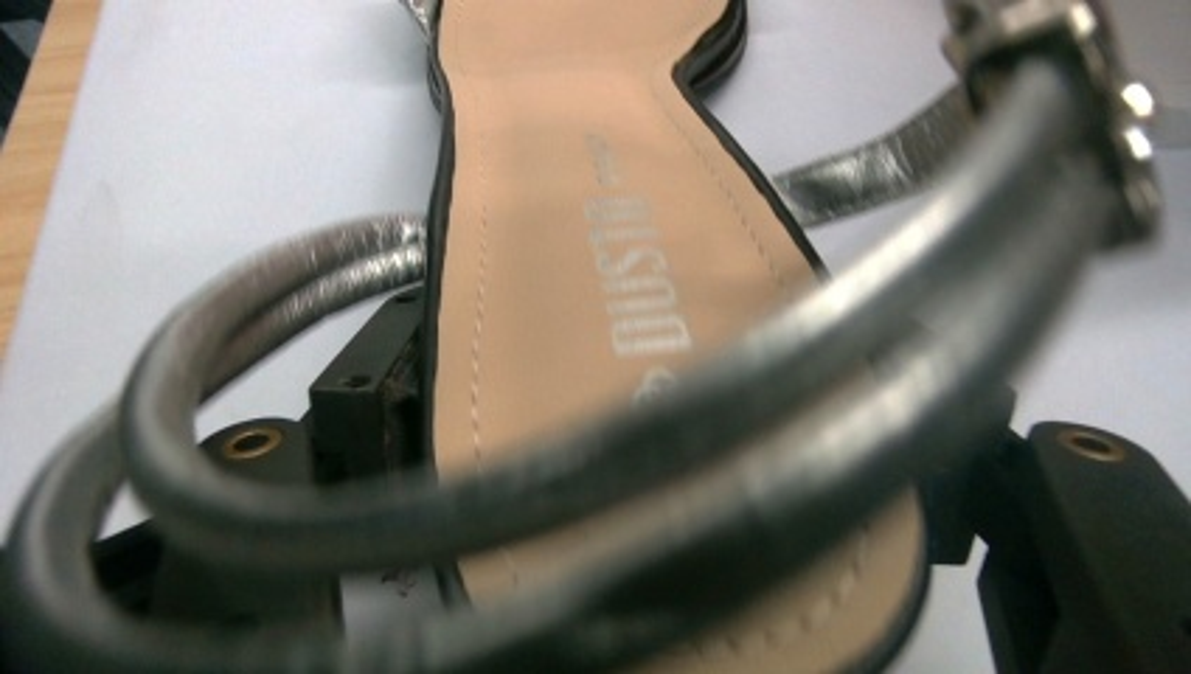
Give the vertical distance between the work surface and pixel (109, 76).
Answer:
Approximately 0 millimetres.
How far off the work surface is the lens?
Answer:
Approximately 113 millimetres.
